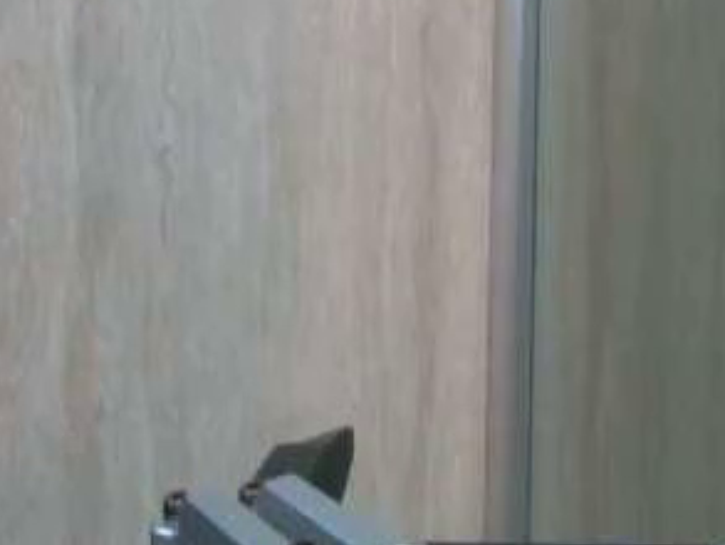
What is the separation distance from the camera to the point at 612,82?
766mm

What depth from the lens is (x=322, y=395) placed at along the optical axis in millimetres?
798

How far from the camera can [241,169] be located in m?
0.742

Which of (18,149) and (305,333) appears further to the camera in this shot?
(305,333)

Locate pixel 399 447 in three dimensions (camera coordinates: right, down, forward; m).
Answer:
(0.043, 0.133, 0.848)

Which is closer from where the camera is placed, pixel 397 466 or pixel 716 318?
pixel 716 318

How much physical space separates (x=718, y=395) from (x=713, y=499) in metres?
0.069

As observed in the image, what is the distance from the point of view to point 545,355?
0.851 metres

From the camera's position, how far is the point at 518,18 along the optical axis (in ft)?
2.810

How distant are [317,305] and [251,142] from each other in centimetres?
13.2

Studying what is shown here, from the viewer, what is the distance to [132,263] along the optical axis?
2.304 ft

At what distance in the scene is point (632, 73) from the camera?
74.4 centimetres

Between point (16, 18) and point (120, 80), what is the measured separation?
0.261ft

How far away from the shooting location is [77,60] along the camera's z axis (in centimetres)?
67.1

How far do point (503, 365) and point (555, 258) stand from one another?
4.25 inches

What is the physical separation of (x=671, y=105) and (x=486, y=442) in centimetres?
35.4

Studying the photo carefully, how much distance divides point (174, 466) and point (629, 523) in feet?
1.370

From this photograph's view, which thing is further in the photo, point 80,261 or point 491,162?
point 491,162

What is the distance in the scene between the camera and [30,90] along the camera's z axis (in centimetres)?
65.7

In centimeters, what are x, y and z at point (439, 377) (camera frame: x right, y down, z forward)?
(8.6, 8.3, 86.7)

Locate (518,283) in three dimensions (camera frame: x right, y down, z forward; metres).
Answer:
(0.171, 0.008, 0.863)
